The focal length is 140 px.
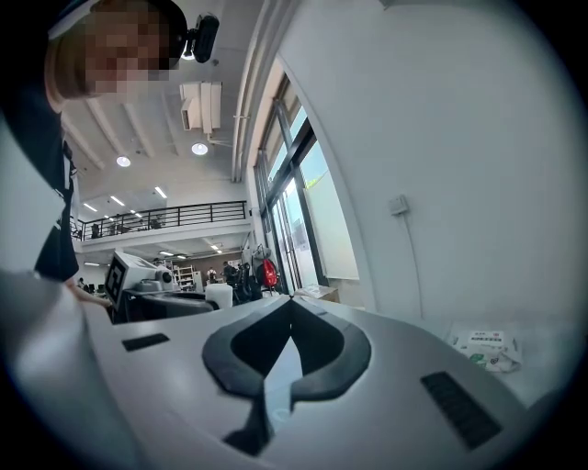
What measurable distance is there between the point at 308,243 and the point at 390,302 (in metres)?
1.453

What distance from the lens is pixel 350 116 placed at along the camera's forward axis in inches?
28.92

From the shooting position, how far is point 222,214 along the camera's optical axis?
4703mm

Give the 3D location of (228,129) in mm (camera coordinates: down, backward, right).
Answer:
(-3138, -3509, -2023)

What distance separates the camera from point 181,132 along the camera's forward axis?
3127mm

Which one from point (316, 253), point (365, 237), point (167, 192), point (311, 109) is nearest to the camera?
point (365, 237)

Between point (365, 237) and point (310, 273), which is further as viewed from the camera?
point (310, 273)

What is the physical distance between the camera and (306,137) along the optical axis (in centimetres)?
160.5

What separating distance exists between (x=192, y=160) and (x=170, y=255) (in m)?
4.240

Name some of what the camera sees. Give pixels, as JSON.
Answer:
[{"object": "white wipes pack", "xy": [485, 348]}]

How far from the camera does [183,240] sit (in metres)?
4.412

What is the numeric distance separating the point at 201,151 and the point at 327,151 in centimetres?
464.1

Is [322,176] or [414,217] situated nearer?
[414,217]

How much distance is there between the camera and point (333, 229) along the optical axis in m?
1.558

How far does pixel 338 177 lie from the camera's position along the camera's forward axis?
92.0 centimetres

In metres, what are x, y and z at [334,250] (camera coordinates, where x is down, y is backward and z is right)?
(0.226, -1.586, 0.485)

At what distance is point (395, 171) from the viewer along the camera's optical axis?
57.8 cm

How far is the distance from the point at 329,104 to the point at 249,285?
11.493 feet
